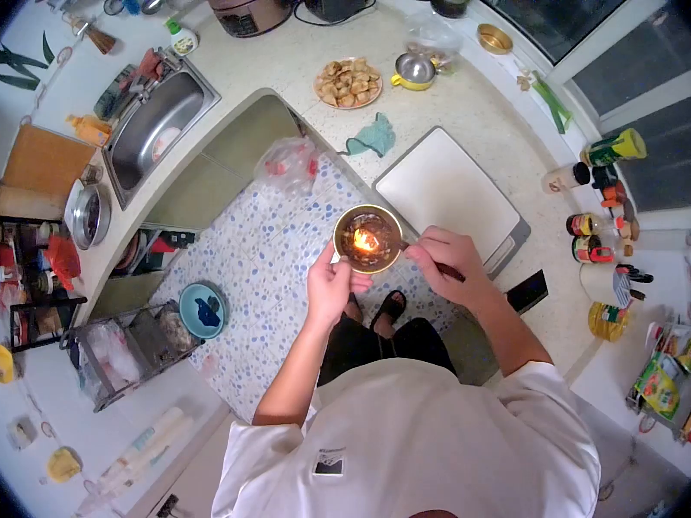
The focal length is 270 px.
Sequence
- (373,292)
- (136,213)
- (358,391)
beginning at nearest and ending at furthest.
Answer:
(358,391)
(136,213)
(373,292)

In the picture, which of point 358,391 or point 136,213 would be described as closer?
point 358,391

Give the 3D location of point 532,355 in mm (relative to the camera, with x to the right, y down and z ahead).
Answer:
(290, 152, 320)

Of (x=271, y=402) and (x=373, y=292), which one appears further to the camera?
(x=373, y=292)

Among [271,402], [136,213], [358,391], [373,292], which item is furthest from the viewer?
[373,292]

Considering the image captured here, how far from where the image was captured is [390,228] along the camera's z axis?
0.472 m

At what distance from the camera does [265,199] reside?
4.899 feet

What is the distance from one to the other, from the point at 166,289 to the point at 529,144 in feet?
6.809

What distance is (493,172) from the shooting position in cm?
68.0

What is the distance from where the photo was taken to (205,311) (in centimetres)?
147.0

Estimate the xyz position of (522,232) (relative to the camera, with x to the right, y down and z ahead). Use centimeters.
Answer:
(53.4, -7.6, 67.3)

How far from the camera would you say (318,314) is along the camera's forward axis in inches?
16.00

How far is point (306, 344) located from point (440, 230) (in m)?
0.259

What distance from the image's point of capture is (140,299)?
131.0cm

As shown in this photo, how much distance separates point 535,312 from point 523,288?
0.106 m

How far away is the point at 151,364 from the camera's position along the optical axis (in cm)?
110.6

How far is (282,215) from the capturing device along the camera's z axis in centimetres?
147.7

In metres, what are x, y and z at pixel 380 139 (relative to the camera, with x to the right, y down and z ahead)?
(0.093, -0.319, 0.661)

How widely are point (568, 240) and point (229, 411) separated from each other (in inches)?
79.42

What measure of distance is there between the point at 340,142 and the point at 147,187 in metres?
0.676

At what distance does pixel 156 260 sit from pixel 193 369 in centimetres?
74.0

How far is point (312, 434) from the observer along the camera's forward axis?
1.016 feet

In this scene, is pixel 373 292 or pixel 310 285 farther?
pixel 373 292
